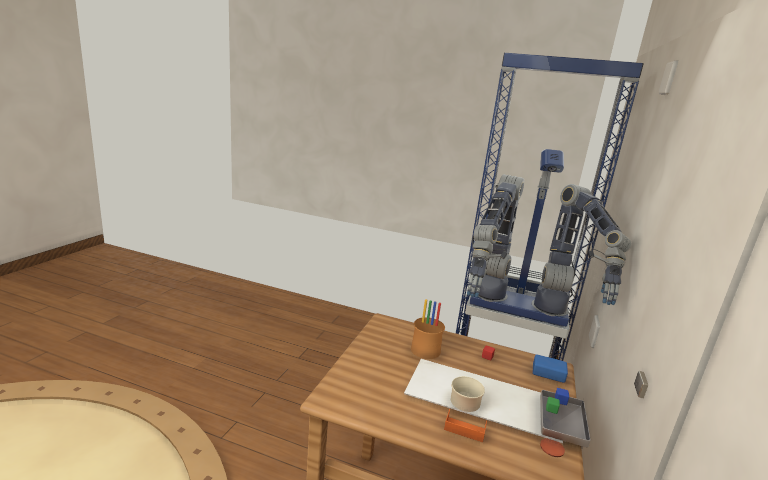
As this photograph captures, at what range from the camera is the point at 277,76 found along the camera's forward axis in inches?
221.25

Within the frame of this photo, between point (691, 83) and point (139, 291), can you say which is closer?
point (691, 83)

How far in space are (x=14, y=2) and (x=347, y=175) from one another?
3.431 metres

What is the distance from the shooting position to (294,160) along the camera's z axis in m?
5.880

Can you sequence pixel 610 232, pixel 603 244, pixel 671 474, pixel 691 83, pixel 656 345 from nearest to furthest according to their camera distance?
pixel 671 474 < pixel 656 345 < pixel 691 83 < pixel 610 232 < pixel 603 244

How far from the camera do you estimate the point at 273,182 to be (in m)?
6.085

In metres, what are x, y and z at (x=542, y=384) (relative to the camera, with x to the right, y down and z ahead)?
(0.584, 0.533, 1.637)

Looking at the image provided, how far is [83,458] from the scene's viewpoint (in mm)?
2024

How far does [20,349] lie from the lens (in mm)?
2769

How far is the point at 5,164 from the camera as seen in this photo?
351.1 cm

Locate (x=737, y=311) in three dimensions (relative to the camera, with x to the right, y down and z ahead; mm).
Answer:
(707, 143, 889)

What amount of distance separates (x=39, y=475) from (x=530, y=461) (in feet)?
6.732

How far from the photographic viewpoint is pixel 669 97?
165.5 centimetres

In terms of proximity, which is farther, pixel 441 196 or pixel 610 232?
pixel 441 196

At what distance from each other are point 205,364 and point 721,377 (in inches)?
105.45

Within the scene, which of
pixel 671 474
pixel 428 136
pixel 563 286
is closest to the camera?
pixel 671 474

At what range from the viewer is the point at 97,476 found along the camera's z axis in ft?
6.379

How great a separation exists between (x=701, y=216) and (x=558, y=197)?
13.040ft

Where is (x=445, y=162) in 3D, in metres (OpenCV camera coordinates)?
(0.723, -0.911, 5.223)

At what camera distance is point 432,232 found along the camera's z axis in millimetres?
5525

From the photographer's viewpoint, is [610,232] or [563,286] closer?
[610,232]

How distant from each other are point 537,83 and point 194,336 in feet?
13.293

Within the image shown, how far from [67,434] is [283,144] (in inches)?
170.48
